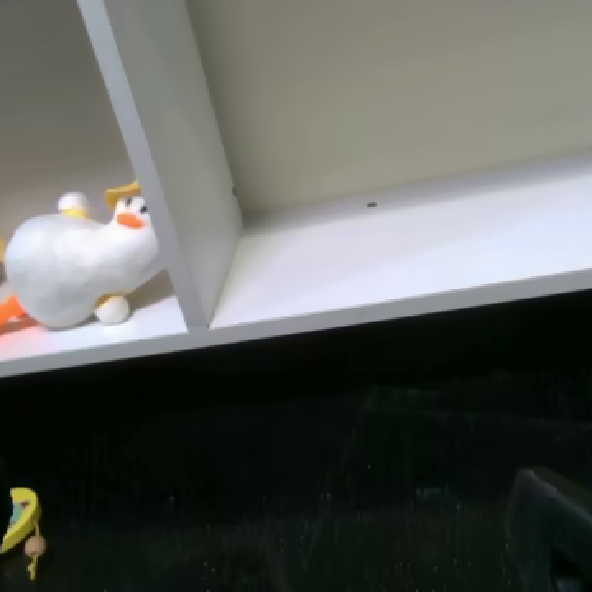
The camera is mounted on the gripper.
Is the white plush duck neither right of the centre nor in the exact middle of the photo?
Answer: Yes
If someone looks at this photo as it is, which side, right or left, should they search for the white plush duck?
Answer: Left
